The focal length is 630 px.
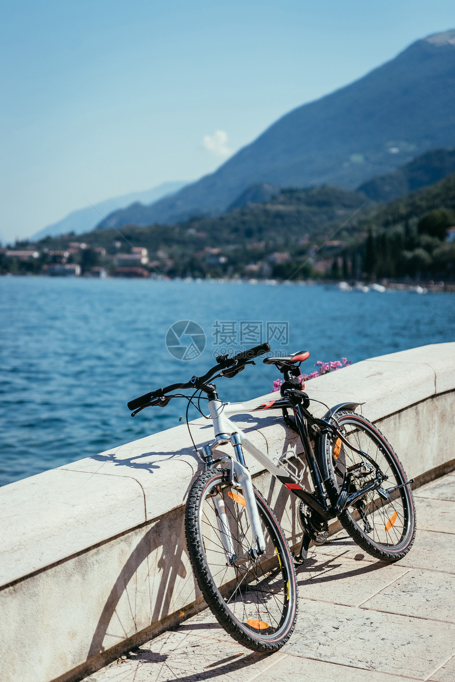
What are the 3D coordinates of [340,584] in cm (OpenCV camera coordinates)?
(62, 133, 343)

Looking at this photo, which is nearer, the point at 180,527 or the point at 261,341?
the point at 180,527

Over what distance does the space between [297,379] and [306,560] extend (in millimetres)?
1062

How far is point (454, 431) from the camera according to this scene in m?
5.29

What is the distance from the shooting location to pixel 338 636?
2854 mm

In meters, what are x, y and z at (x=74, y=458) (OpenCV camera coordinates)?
(-3.47, 2.66, 14.31)

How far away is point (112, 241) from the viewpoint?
2327cm

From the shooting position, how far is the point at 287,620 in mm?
2760

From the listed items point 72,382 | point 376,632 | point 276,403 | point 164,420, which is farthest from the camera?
point 72,382

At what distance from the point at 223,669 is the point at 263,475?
1.08 metres

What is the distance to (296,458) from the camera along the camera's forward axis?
3.72 metres

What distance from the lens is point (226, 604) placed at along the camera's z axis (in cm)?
257

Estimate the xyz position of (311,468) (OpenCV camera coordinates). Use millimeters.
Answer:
(454, 692, 3414)

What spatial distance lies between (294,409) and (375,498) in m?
1.02

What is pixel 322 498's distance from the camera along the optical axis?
3.36 meters

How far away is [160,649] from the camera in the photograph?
2787 mm

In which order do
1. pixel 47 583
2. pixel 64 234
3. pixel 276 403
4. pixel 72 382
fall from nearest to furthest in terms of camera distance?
pixel 47 583 → pixel 276 403 → pixel 72 382 → pixel 64 234

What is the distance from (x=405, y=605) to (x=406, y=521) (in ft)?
2.59

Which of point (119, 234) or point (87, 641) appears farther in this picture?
point (119, 234)

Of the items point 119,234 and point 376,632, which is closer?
point 376,632

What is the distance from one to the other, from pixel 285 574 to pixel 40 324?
57891 millimetres

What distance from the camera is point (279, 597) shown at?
10.8ft

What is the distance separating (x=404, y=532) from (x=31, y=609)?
2.39 m
